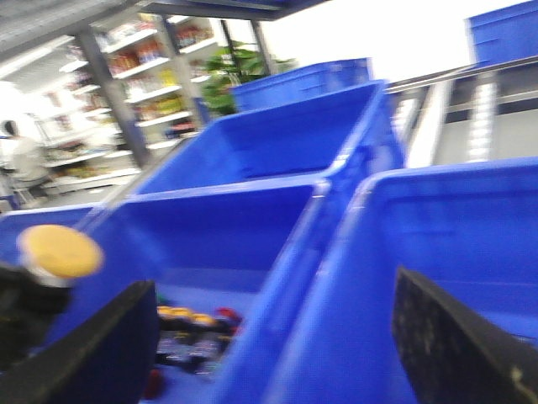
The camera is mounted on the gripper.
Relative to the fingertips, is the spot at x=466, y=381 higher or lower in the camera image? lower
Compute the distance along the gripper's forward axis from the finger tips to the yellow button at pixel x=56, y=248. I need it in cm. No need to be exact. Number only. 10
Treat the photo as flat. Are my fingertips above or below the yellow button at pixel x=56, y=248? below
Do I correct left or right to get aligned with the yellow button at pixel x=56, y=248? left
